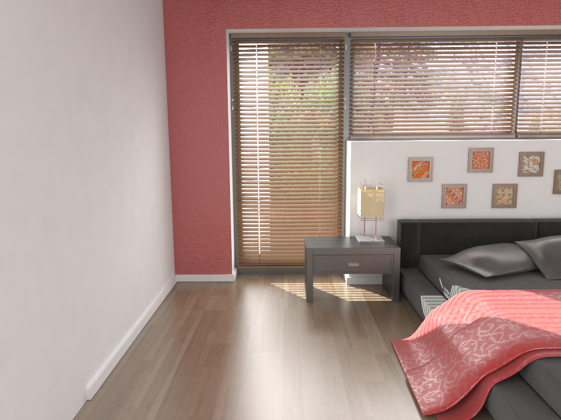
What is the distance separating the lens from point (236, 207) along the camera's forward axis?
4303 mm

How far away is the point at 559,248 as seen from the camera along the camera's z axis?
3.30 meters

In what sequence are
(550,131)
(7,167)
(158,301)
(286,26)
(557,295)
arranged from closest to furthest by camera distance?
(7,167) → (557,295) → (158,301) → (286,26) → (550,131)

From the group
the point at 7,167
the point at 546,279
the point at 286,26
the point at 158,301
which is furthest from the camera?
the point at 286,26

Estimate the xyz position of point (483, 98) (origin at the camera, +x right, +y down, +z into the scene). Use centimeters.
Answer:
(173, -96, 414)

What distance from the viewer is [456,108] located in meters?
4.14

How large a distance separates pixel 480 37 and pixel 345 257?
7.24 feet

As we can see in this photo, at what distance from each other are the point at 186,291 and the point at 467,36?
3162mm

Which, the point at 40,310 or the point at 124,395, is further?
the point at 124,395

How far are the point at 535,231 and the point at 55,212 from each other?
11.4 feet

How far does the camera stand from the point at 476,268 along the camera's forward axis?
326cm

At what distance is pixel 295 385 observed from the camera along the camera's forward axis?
8.17 ft

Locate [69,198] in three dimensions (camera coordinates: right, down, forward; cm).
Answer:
(-95, -5, 220)

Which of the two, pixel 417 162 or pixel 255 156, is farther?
pixel 255 156

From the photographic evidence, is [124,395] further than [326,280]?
No

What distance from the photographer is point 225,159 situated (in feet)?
13.3

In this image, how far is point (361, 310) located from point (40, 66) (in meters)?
2.56

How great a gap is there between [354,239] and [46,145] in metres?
2.52

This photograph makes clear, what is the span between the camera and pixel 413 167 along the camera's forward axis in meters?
3.95

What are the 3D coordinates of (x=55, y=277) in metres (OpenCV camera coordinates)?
(-0.95, 0.29, 2.05)

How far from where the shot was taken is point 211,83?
13.0 ft

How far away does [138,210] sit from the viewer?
3.20m

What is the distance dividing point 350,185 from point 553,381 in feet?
7.52
